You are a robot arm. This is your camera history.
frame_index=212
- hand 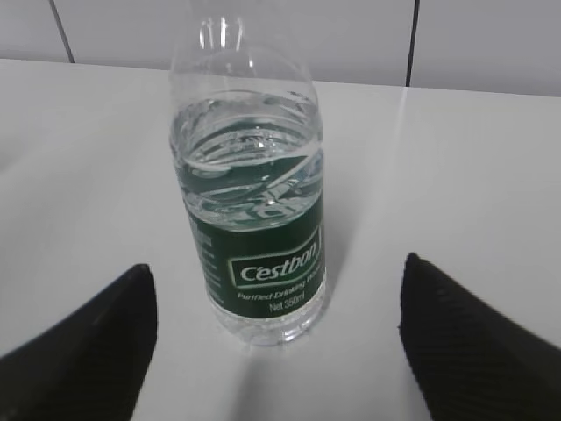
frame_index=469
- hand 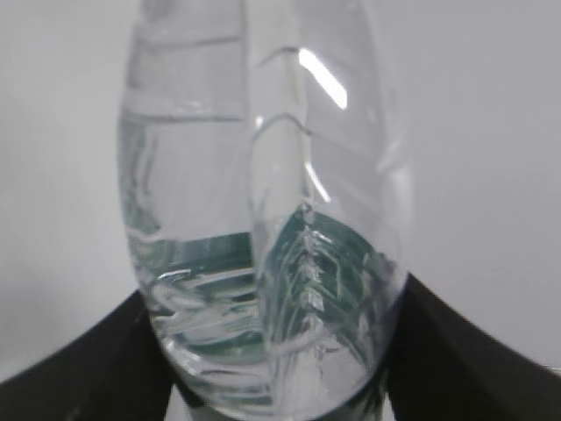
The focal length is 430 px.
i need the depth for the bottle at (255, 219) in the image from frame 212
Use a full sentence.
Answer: The range from the camera to the bottle at (255, 219) in the image from frame 212 is 6.4in.
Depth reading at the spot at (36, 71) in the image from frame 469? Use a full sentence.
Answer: The distance from the camera to the spot at (36, 71) in the image from frame 469 is 8.9in.
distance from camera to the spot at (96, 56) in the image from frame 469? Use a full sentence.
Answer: The scene depth at the spot at (96, 56) in the image from frame 469 is 11.0in.
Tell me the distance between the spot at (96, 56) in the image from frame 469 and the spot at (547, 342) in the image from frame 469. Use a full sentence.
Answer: As the crow flies, the spot at (96, 56) in the image from frame 469 to the spot at (547, 342) in the image from frame 469 is 15.2in.
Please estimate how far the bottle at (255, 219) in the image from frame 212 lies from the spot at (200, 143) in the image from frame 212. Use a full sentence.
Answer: The vector from the bottle at (255, 219) in the image from frame 212 to the spot at (200, 143) in the image from frame 212 has a length of 1.4in.
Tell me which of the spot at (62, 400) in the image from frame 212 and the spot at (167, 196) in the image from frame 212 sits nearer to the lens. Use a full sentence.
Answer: The nearer to the camera, of the spot at (62, 400) in the image from frame 212 and the spot at (167, 196) in the image from frame 212, is the spot at (62, 400) in the image from frame 212.
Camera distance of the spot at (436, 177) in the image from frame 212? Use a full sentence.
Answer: The spot at (436, 177) in the image from frame 212 sits 12.1in from the camera.
